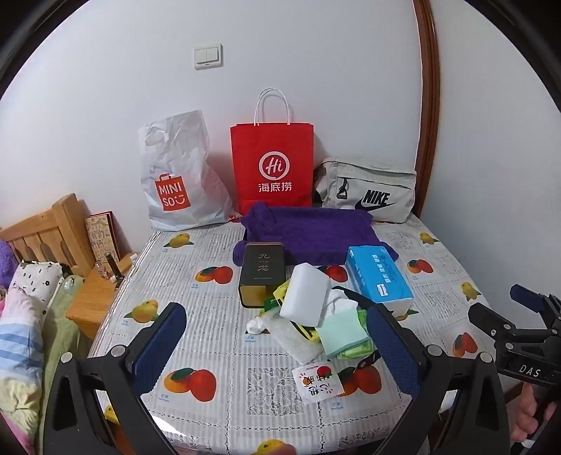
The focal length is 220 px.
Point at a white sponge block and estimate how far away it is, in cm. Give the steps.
Position in the image: (306, 293)
Endpoints: (296, 323), (315, 267)
Size in pixels = sqrt((315 - 296)^2 + (323 - 267)^2) = 59 px
Real size ≈ 8.3 cm
Distance from the camera = focal length * real size / size in pixels = 220 * 8.3 / 59 = 30.9 cm
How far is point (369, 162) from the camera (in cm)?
62.1
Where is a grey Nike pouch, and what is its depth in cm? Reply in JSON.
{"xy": [380, 190], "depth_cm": 59.4}
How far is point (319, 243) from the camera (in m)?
0.538
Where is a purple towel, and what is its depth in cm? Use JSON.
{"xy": [314, 236], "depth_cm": 56.2}
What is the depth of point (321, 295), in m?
0.302
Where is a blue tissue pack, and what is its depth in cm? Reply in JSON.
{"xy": [374, 275], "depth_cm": 36.2}
